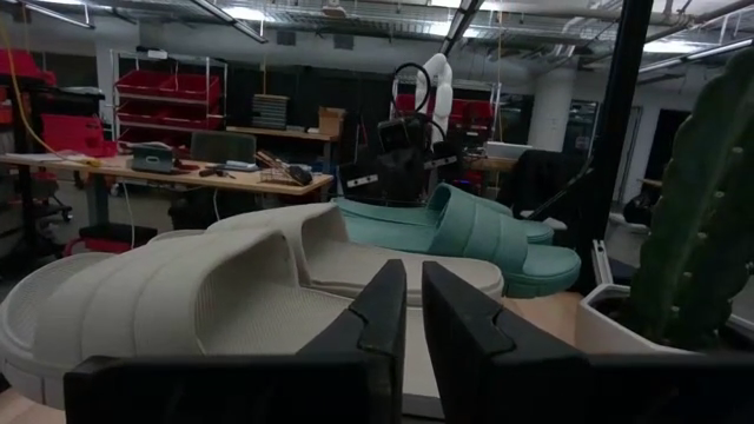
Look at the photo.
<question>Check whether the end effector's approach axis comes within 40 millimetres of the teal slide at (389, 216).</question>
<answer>Nope</answer>
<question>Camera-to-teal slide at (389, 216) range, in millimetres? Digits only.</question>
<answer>457</answer>
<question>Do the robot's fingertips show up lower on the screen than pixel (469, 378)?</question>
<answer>Nope</answer>
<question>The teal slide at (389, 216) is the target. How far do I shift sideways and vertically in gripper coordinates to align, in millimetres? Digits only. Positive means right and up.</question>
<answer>[1, -101]</answer>
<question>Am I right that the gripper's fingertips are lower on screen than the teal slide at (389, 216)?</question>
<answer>Yep</answer>
